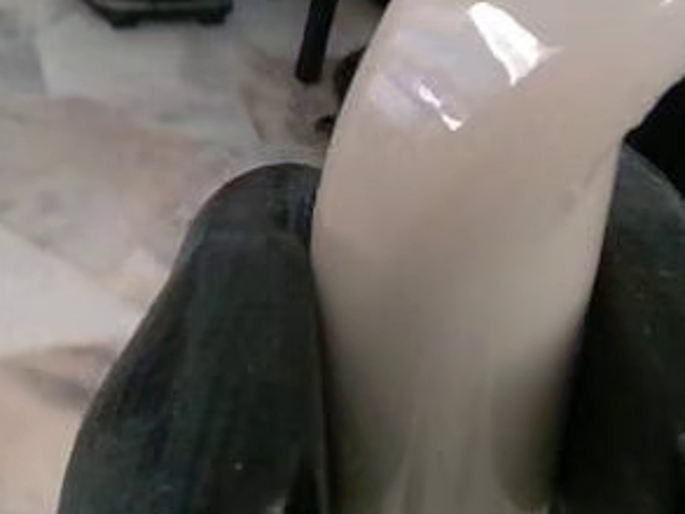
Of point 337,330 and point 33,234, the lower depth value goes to point 337,330.
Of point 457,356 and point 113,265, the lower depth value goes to point 457,356.
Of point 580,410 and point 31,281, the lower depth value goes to point 580,410.
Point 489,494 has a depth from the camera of 79 millimetres.
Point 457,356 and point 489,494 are 17 millimetres apart.
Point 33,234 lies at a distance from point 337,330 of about 1152 millimetres.
